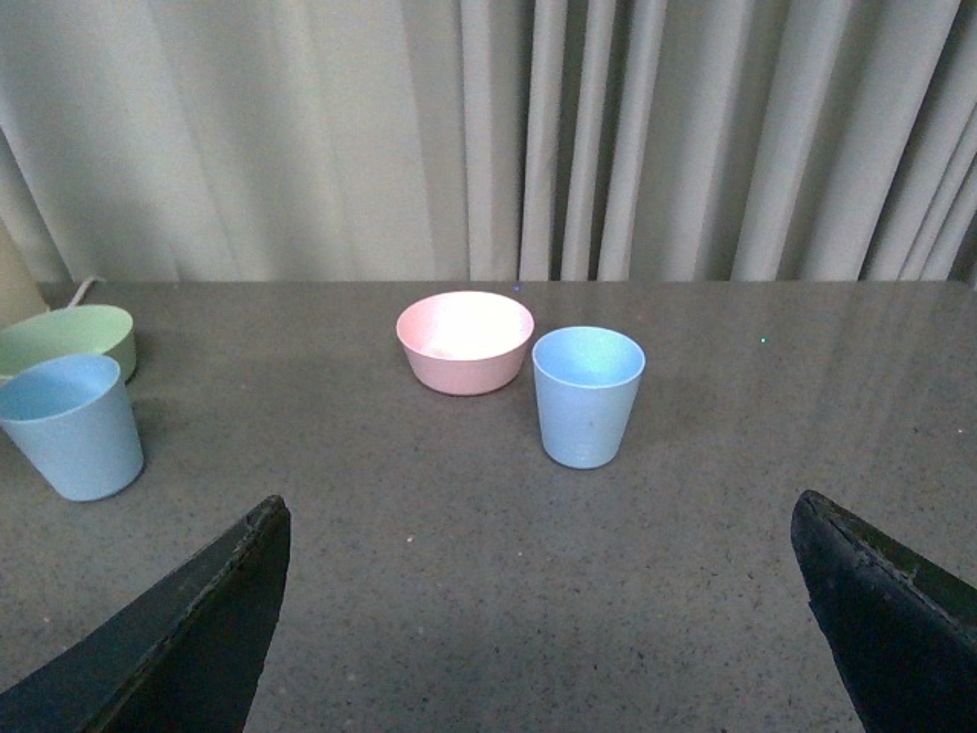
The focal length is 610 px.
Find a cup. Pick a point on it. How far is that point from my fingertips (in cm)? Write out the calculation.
Where the fingertips would meet: at (536, 510), depth: about 10.0 cm
Cup: at (588, 367), depth: about 45.9 cm
Forward = object depth - fingertip depth = 45.9 - 10.0 = 35.9 cm
Right of the fingertips: about 6.7 cm
Down from the fingertips: about -2.7 cm
Distance = sqrt(forward^2 + right^2 + down^2) = sqrt(35.9^2 + 6.7^2 + (-2.7)^2) = 36.6 cm
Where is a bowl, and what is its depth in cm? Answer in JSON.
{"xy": [466, 336], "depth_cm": 59.1}
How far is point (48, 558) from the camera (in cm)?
38.2
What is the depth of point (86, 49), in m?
0.60
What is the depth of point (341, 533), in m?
0.40
